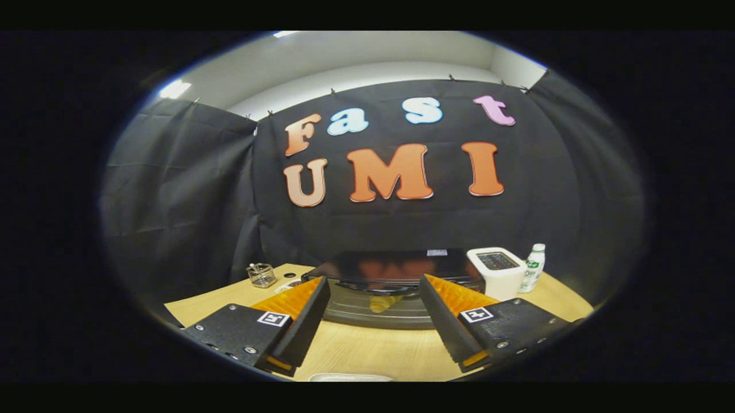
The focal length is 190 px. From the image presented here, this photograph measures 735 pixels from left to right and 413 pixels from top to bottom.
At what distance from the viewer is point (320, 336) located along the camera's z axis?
1.034 ft

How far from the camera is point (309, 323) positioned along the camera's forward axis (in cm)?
8.3

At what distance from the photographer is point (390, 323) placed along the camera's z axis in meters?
0.34

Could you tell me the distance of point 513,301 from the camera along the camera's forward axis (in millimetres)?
67

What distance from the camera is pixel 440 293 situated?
0.11 metres

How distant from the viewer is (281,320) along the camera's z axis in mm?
66

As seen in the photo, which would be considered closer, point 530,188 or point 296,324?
point 296,324

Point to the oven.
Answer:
(391, 287)

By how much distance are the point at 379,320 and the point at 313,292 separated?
333 mm

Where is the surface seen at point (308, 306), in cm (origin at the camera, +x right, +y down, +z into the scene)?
(-4.0, 6.8, 9.4)

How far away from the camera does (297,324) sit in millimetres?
72

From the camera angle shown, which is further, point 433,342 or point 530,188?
point 530,188

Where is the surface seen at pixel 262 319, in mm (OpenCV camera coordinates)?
(-55, 63, 62)

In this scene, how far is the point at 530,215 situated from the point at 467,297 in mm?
961

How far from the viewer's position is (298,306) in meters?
0.09

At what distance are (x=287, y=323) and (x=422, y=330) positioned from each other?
1.258ft

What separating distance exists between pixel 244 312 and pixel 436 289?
0.12 m
